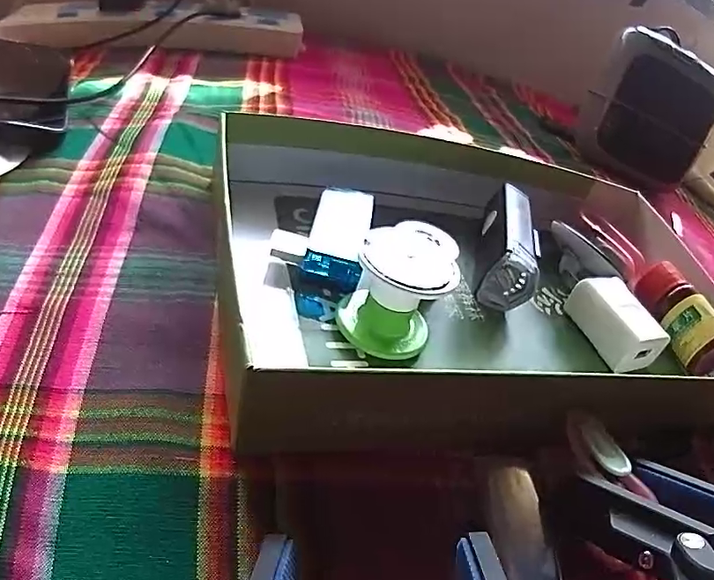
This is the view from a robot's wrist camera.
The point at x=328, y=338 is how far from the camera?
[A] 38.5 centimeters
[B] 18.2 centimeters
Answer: B
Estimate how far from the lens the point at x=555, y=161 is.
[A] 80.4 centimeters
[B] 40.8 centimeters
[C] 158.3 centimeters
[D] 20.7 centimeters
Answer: B
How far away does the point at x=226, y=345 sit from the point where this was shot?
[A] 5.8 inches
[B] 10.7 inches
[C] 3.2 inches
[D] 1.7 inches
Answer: A
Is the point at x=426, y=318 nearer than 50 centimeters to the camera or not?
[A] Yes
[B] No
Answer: A
